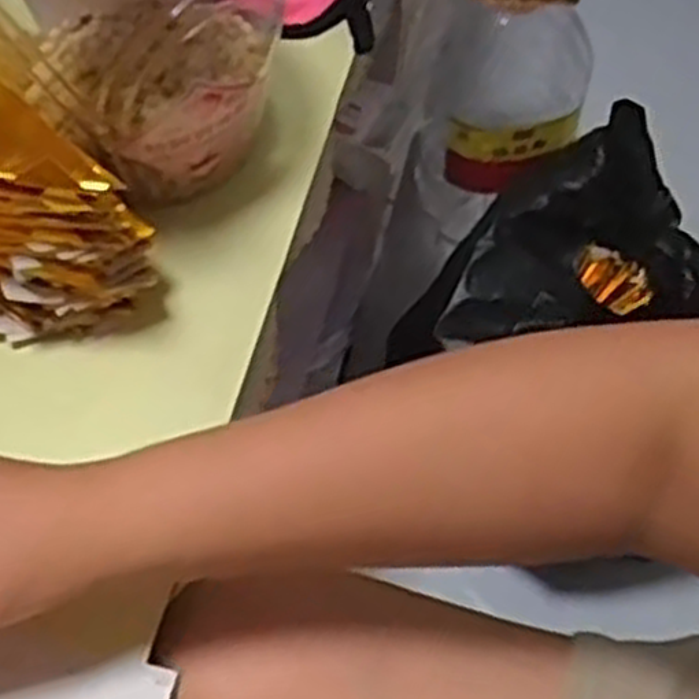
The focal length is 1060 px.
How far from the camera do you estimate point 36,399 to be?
51.0cm

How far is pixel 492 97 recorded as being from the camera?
107.0cm

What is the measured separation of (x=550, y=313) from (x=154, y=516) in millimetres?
563

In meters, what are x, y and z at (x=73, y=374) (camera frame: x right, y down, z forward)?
(-0.132, 0.011, 0.512)

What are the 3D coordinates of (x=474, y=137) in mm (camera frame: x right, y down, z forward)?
(117, -198, 976)

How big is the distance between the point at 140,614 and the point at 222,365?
13.3cm

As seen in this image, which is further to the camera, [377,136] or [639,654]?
[377,136]

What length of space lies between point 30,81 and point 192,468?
0.795ft

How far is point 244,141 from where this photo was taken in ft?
1.765

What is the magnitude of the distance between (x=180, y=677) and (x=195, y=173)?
0.775 ft

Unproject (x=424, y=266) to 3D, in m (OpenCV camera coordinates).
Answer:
(0.080, -0.090, 1.125)

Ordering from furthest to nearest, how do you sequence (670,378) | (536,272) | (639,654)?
(536,272), (639,654), (670,378)

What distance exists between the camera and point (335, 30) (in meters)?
0.599

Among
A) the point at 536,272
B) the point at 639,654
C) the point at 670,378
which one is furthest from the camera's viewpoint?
the point at 536,272

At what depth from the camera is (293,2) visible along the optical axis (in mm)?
611

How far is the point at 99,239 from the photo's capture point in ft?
1.510

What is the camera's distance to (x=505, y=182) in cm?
102.7

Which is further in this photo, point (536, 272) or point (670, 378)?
point (536, 272)

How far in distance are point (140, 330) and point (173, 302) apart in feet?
0.073

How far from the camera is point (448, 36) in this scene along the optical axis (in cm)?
102.7

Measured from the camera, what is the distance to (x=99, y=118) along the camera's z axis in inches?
18.38

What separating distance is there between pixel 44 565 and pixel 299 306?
1.860 ft
